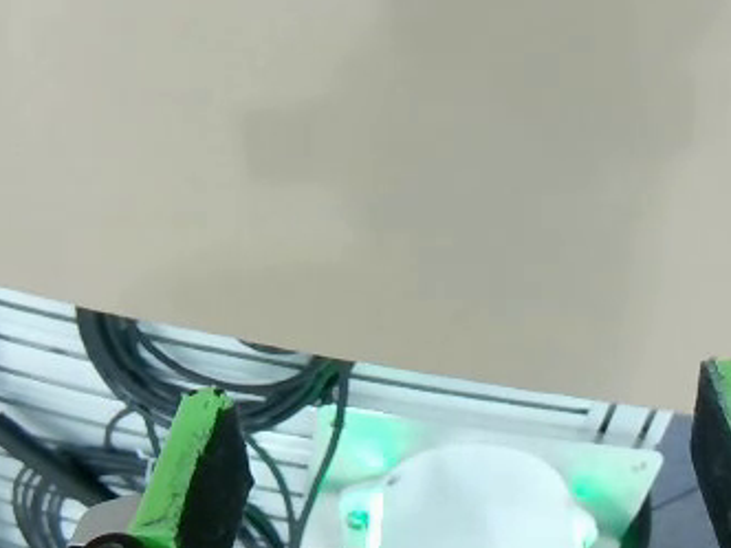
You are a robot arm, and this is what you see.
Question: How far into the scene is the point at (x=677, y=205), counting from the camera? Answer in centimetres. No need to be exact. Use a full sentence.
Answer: In this image, the depth of the point at (x=677, y=205) is roughly 28 centimetres.

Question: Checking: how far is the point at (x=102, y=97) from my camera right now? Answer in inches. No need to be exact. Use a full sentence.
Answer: The point at (x=102, y=97) has a depth from the camera of 11 inches.

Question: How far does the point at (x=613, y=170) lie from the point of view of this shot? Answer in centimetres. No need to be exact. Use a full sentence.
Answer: The z-distance from the camera to the point at (x=613, y=170) is 28 centimetres.

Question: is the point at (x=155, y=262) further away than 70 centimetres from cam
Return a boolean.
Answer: False

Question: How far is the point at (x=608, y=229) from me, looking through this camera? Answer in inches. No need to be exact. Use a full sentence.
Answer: Measured from the camera, the point at (x=608, y=229) is 11 inches away.

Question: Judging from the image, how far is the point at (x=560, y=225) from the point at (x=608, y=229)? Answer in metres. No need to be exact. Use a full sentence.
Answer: The real-world distance between the point at (x=560, y=225) and the point at (x=608, y=229) is approximately 0.02 metres.

